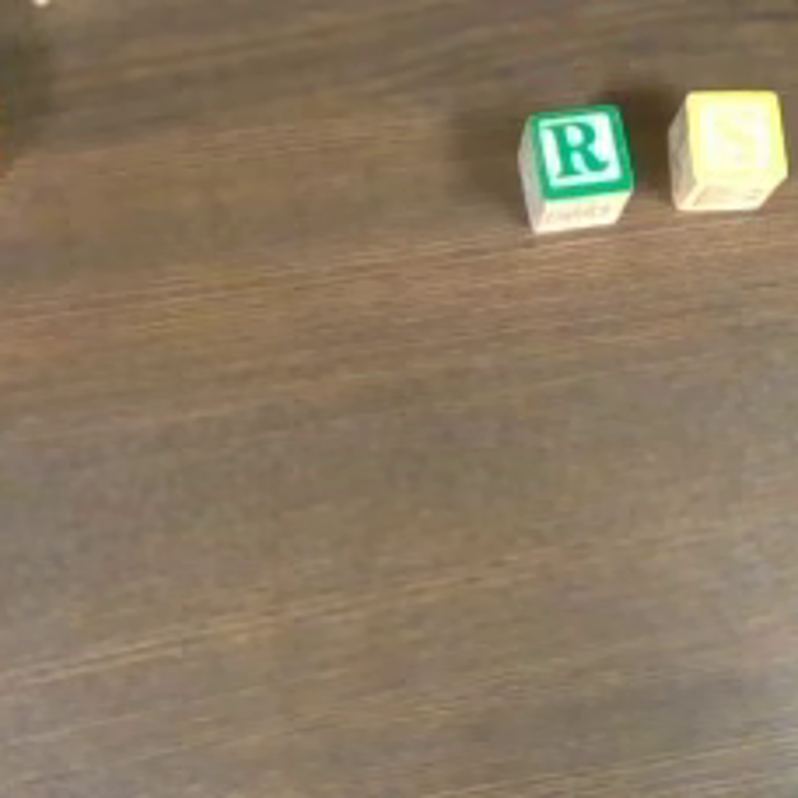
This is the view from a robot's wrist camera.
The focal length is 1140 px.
camera range to the yellow cube at (x=733, y=166)	36.3 cm
the yellow cube at (x=733, y=166) - width	3.5 cm
